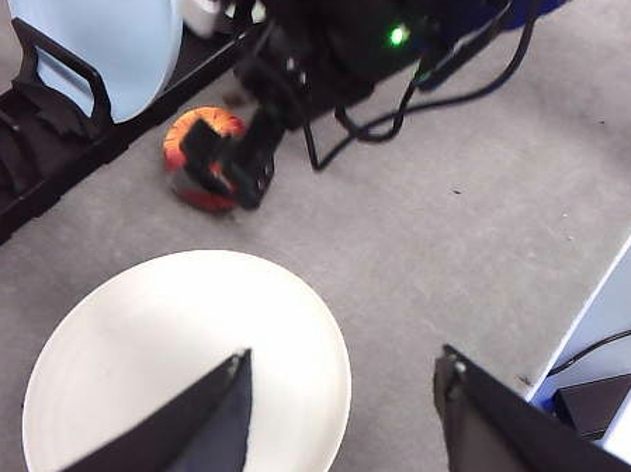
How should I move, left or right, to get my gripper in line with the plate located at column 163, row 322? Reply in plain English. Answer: To grasp the plate located at column 163, row 322, the jaws have to slide left.
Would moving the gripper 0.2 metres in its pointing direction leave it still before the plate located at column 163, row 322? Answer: Yes
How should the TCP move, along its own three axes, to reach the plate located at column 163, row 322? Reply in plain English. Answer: The TCP reaches the plate located at column 163, row 322 after a tool-frame translation of 0.126 metres left, 0.137 metres down and 0.280 metres forward.
